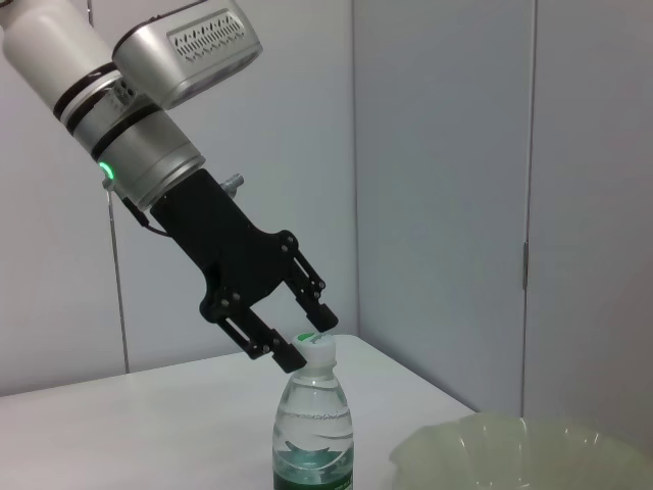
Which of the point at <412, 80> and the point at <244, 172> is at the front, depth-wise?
the point at <412, 80>
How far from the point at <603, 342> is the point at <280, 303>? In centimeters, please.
approximately 51.9 cm
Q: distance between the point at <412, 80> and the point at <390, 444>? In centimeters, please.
approximately 42.9 cm
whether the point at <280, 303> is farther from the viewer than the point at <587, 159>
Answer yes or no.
yes
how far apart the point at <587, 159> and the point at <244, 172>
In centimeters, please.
approximately 49.7 cm
